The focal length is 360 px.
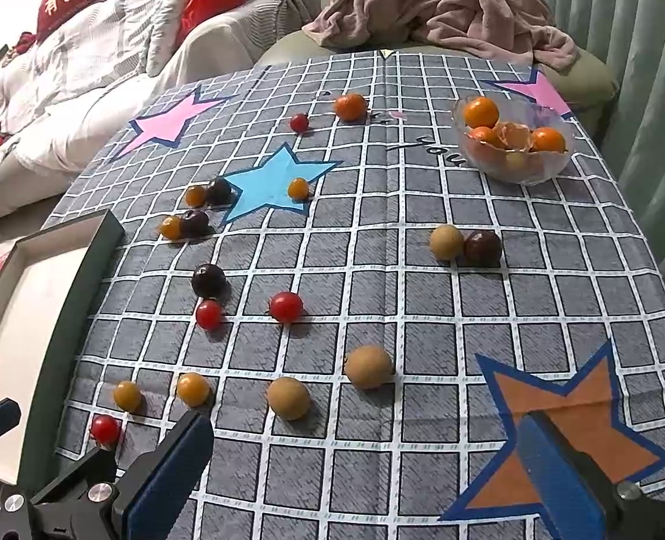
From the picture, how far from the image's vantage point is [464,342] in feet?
0.710

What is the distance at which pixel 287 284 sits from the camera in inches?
10.54

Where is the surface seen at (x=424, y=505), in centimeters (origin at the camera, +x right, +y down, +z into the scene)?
(4.8, 12.4, 15.7)

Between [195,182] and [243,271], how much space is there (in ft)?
0.538

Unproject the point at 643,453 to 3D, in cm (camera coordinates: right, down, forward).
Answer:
(19.4, 10.9, 14.0)

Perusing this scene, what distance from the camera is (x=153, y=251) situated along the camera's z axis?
0.319 metres

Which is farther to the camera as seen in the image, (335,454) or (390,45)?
(390,45)

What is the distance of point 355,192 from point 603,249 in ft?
0.745

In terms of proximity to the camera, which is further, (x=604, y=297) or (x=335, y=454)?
(x=604, y=297)

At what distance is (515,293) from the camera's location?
0.232 m

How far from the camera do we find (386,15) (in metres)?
0.772

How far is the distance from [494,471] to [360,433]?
0.081 m

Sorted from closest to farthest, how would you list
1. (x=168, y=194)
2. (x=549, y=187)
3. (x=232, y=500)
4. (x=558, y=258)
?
(x=232, y=500) → (x=558, y=258) → (x=549, y=187) → (x=168, y=194)

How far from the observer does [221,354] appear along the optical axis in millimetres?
238

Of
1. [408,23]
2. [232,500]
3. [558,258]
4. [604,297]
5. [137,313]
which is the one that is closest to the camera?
[232,500]

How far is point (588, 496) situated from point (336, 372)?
0.573 feet

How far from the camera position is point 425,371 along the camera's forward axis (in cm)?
20.8

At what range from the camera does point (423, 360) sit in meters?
0.213

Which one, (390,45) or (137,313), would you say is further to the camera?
(390,45)

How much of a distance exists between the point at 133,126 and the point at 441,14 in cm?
77.3

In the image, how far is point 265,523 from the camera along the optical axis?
0.164 metres

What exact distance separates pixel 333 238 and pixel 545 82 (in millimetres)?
466

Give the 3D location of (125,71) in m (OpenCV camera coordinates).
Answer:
(-1.031, -1.011, 1.368)
